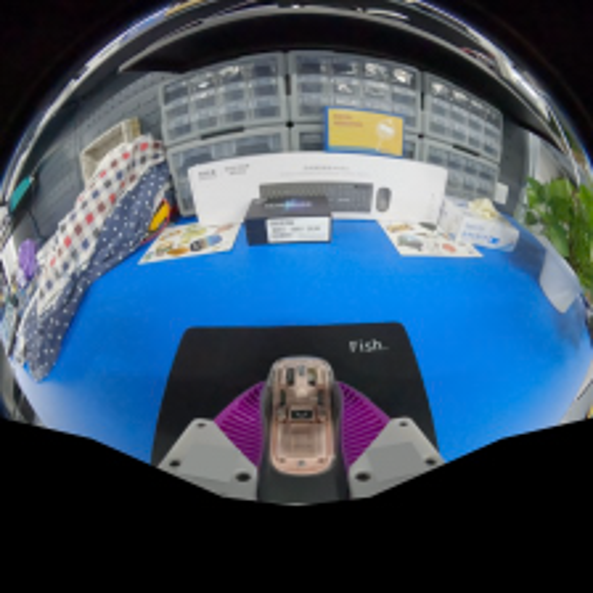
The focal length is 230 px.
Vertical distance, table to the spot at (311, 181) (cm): 8.6
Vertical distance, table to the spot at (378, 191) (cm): 6.9
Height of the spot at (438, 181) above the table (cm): 10.7
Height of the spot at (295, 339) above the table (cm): 0.0
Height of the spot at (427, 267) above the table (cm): 0.0
